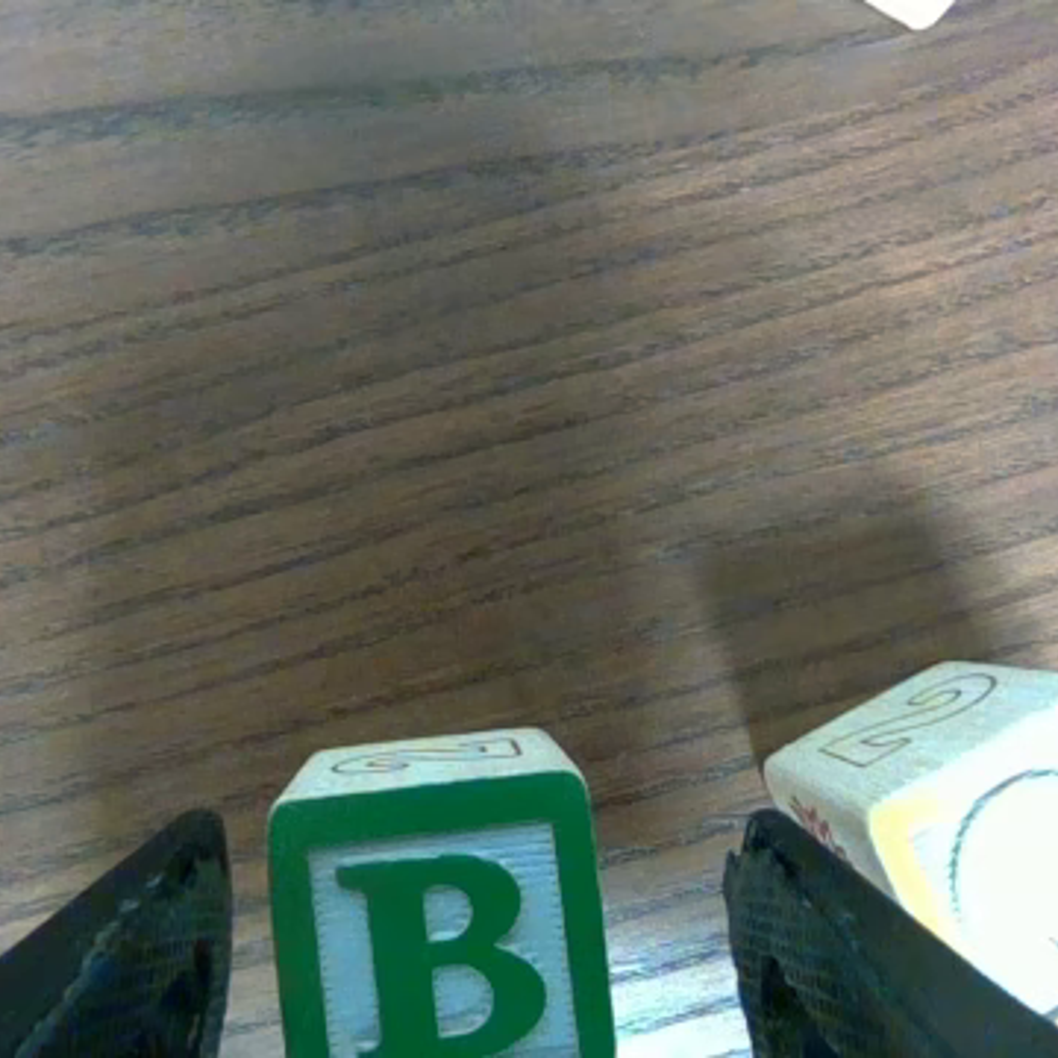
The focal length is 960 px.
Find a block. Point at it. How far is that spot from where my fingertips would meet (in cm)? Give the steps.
Where the fingertips would meet: pixel (465, 868), depth ≈ 9.5 cm
Block: pixel (439, 906), depth ≈ 8.6 cm
Ahead = object depth - fingertip depth = 8.6 - 9.5 = -0.9 cm
Right of the fingertips ≈ -0.2 cm
Down from the fingertips ≈ 0.0 cm
Distance = √(ahead² + right² + down²) = √((-0.9)² + (-0.2)² + 0.0²) = 0.9 cm
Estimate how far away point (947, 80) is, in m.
0.127
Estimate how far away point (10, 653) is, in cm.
11.6
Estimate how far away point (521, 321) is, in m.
0.122
